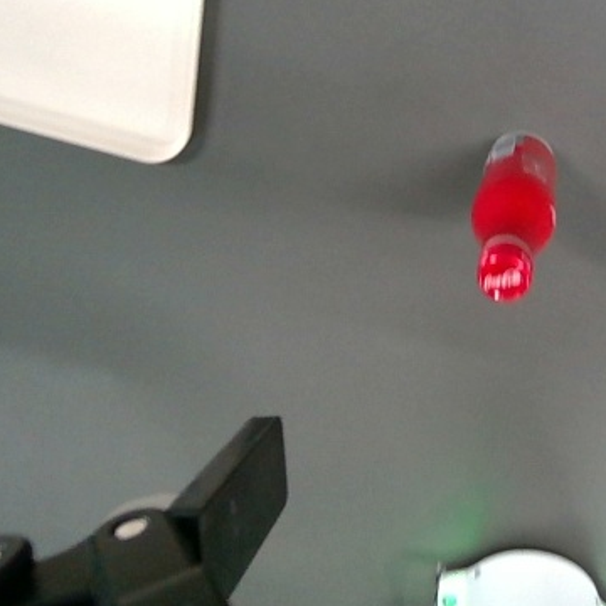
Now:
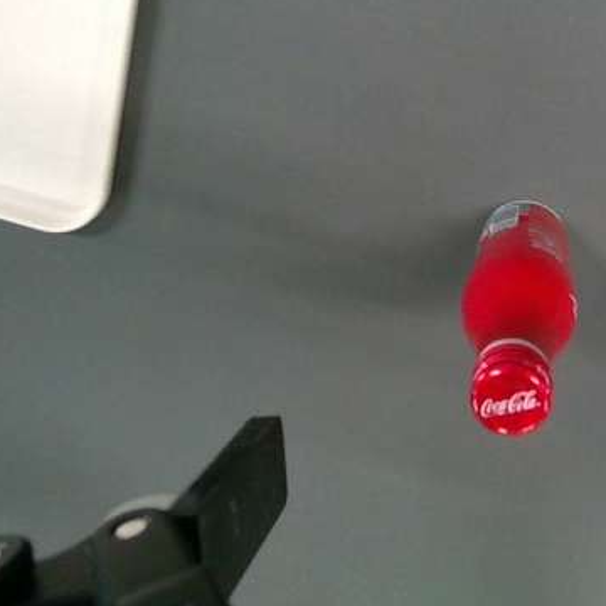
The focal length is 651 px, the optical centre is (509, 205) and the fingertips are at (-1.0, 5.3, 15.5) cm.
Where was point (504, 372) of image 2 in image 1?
[500, 261]
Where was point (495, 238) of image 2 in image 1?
[496, 163]
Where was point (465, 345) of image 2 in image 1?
[472, 240]
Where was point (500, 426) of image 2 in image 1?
[496, 296]
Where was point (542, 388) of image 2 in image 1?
[525, 271]
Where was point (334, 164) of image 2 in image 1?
[367, 104]
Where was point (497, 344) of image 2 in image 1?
[496, 240]
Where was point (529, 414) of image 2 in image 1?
[517, 290]
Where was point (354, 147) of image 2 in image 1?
[383, 90]
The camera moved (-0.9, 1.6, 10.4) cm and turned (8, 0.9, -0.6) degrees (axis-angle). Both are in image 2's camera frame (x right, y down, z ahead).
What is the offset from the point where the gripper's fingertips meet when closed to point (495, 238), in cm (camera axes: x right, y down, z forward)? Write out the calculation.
In image 1: (496, 163)
Lens distortion: small
Without the rotation = (496, 163) rotated by (-8, -0.9, 0.6) degrees = (486, 254)
Disparity in y = 254 − 238 = 16 px
Pixels from centre = 254 − 205 = 49 px
Depth = (focal length × move down − pixels from centre × move ahead) / disparity = (651 × 1.6 − 49 × 10.4) / 16 = (1041.6 − 509.6) / 16 = 532 / 16 = 33.2 cm
Right of the camera = (x − centre x) × depth / focal length = (495 − 509) × 33.2 / 651 = -0.7 cm
Down from the camera = (y − centre y) × depth / focal length = (238 − 205) × 33.2 / 651 = 1.7 cm
Offset = (right, down, depth) − fingertips = (-0.7, 1.7, 33.2) − (-1.0, 5.3, 15.5) = (0.3, -3.6, 17.7) cm
Between the fingers? no
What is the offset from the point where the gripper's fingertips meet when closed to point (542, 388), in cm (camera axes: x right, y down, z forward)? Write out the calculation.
In image 1: (525, 271)
Lens distortion: small
Without the rotation = (525, 271) rotated by (-8, -0.9, 0.6) degrees = (514, 365)
Disparity in x = 514 − 542 = -28 px
Pixels from centre = 514 − 509 = 5 px
Depth = (focal length × move right − pixels from centre × move ahead) / disparity = (651 × (-0.9) − 5 × 10.4) / (-28) = (-585.9 − 52) / (-28) = -637.9 / (-28) = 22.8 cm
Right of the camera = (x − centre x) × depth / focal length = (542 − 509) × 22.8 / 651 = 1.2 cm
Down from the camera = (y − centre y) × depth / focal length = (388 − 205) × 22.8 / 651 = 6.4 cm
Offset = (right, down, depth) − fingertips = (1.2, 6.4, 22.8) − (-1.0, 5.3, 15.5) = (2.2, 1.1, 7.3) cm
Between the fingers? no
